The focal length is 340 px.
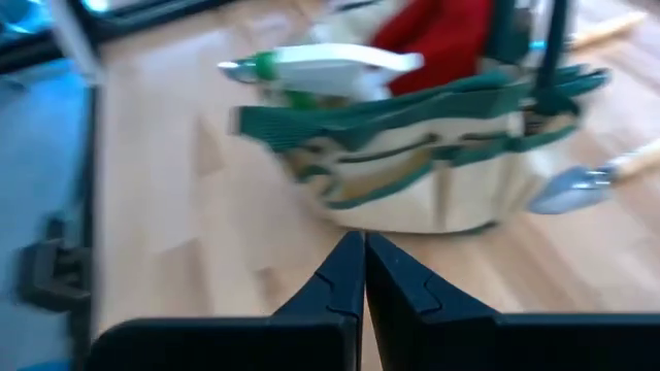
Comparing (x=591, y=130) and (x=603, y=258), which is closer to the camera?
(x=603, y=258)

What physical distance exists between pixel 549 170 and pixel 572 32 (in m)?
0.235

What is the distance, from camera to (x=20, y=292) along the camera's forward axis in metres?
0.243

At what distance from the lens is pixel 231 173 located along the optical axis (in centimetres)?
35.3

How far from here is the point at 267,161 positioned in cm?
35.8

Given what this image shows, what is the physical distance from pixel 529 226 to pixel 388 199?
13.8cm

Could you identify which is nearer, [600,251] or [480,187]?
[480,187]

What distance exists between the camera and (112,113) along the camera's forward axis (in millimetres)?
433

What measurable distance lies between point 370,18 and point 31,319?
37.2cm

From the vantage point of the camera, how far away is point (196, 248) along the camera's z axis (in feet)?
1.005

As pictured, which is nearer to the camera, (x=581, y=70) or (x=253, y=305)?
(x=253, y=305)

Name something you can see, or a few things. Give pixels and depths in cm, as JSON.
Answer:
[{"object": "green-and-white spray bottle", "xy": [315, 65], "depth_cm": 18.2}]

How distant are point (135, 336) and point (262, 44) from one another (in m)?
0.508

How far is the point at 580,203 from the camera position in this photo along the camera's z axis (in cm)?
28.7

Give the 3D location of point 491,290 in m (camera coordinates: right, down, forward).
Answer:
(0.119, 0.081, 0.257)

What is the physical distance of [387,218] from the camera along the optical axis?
25.6 cm

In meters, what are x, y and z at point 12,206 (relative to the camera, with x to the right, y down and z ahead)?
(-0.352, 0.023, 0.361)

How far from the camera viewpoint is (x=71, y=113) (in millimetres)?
442
